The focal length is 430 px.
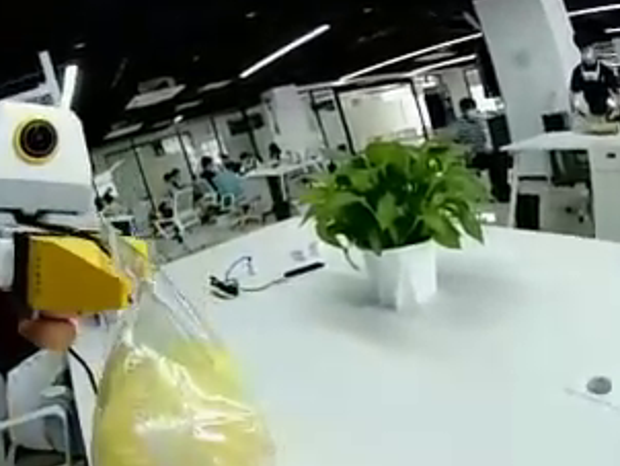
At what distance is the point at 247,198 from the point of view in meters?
6.038

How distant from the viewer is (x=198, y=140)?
593.7cm

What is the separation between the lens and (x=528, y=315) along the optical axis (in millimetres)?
696

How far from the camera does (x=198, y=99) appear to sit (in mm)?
5889

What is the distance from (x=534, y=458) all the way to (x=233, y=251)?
142.4cm

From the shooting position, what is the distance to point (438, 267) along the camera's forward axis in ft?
3.340

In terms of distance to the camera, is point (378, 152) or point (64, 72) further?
point (64, 72)

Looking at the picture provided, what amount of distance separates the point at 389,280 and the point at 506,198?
13.519 feet

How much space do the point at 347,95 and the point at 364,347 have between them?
19.752ft

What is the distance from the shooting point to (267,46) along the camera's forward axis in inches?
218.53

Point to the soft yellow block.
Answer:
(169, 458)

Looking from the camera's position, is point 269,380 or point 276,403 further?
point 269,380

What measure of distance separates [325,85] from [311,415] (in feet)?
20.681

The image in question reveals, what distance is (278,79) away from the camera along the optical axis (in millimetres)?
6323

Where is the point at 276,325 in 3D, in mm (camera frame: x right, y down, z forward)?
(-70, 196, 905)

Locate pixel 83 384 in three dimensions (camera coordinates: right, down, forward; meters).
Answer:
(-0.476, 0.322, 0.786)

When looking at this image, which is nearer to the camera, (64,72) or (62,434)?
(62,434)

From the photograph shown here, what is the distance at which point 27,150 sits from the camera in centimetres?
19.2
